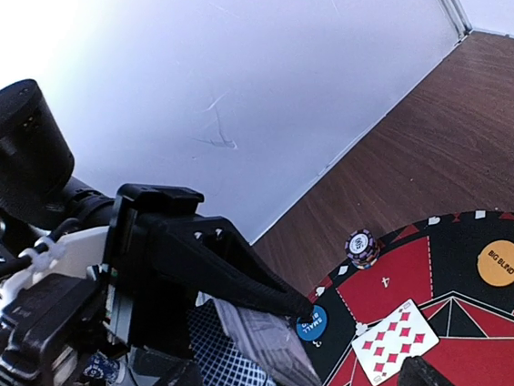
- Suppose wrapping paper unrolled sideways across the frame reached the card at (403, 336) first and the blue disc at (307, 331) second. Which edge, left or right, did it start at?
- Right.
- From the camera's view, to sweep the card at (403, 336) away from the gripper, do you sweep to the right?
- Yes.
